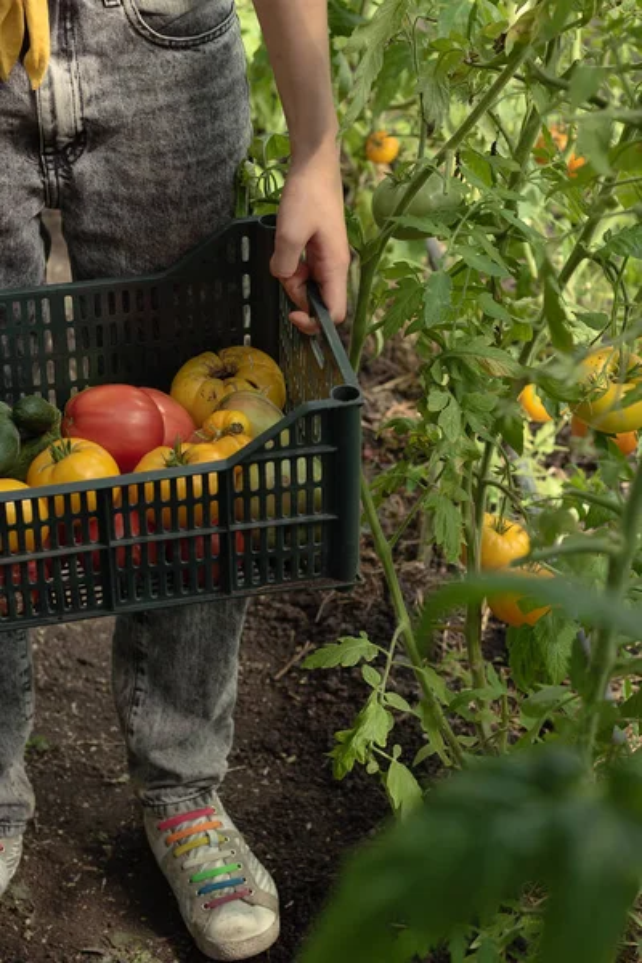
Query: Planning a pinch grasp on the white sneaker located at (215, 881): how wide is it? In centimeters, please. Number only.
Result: 9.5
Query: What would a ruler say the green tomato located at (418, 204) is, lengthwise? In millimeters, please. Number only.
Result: 87
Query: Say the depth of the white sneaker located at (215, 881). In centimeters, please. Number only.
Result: 222.5
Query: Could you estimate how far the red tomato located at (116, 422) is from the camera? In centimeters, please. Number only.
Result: 189.4
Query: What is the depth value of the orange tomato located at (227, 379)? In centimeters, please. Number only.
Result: 196.7
